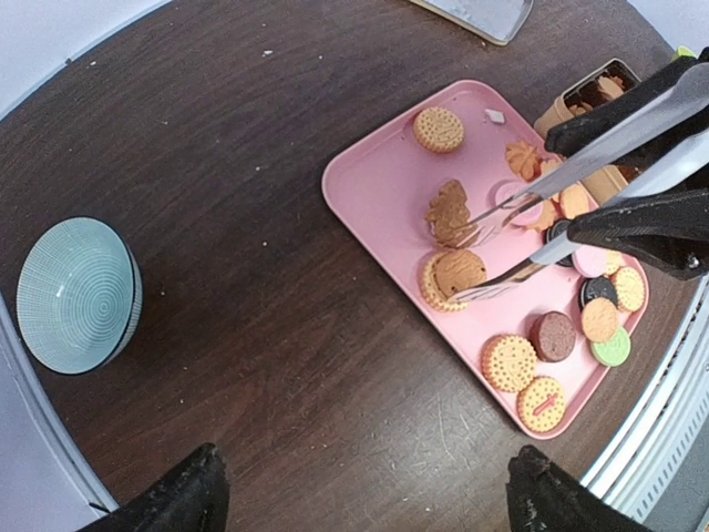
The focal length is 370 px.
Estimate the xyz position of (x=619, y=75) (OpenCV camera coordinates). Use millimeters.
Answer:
(321, -253, 346)

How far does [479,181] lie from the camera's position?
0.324 m

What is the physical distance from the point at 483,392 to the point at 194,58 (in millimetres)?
428

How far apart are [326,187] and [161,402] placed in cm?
21.7

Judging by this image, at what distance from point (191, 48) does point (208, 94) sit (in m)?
0.080

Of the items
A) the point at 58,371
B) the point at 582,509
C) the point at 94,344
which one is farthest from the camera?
the point at 94,344

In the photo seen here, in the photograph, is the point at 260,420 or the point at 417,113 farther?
the point at 417,113

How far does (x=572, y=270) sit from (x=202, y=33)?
461mm

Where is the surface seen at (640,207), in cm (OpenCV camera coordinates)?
(9.8, -2.5, 10.6)

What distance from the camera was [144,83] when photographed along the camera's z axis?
0.306m

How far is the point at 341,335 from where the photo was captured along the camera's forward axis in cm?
28.2

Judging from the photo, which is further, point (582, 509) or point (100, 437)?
point (100, 437)

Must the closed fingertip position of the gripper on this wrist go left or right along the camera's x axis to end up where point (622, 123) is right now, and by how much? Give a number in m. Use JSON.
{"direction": "right", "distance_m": 0.101}

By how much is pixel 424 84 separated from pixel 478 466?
0.362 metres

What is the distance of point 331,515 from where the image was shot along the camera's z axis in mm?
250

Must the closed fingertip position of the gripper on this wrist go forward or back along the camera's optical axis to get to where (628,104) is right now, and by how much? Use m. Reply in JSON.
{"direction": "forward", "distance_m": 0.019}

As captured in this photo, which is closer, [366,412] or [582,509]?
[582,509]

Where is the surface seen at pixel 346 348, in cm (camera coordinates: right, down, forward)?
(-1.4, 5.4, 28.0)

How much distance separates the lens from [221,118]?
30.7 centimetres

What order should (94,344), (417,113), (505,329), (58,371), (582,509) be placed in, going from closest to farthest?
(582,509) → (58,371) → (94,344) → (505,329) → (417,113)

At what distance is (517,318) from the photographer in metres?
0.302

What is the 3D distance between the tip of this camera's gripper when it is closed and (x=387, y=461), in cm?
19.5

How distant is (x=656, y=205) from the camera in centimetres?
10.2

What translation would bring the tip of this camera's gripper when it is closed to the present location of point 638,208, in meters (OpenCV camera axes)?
(0.096, -0.077, 0.013)

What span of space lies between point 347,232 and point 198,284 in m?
0.126

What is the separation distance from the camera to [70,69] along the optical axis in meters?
0.300

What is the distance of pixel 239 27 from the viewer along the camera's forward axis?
335 mm
